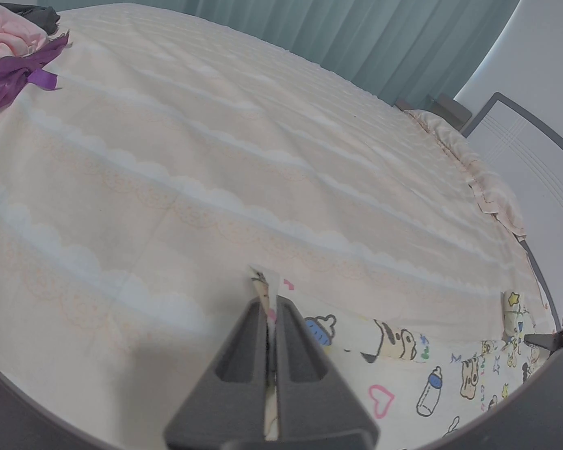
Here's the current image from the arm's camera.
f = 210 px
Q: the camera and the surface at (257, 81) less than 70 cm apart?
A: yes
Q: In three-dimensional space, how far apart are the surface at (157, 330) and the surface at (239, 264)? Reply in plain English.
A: Straight-line distance, the surface at (157, 330) to the surface at (239, 264): 5.6 cm.
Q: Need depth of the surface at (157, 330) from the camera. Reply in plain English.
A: From where the picture was taken, the surface at (157, 330) is about 8.5 cm away.
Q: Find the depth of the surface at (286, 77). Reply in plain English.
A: In this image, the depth of the surface at (286, 77) is roughly 40.3 cm.
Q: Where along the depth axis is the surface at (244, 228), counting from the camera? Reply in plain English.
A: The surface at (244, 228) appears at a camera distance of 13.8 cm.
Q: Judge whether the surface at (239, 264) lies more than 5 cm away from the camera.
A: yes
